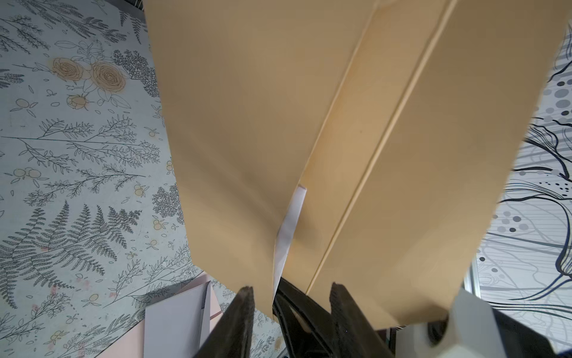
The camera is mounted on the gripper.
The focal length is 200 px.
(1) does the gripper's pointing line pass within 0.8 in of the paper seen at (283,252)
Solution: Yes.
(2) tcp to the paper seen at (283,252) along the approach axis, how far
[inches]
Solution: About 1.3 in along the axis.
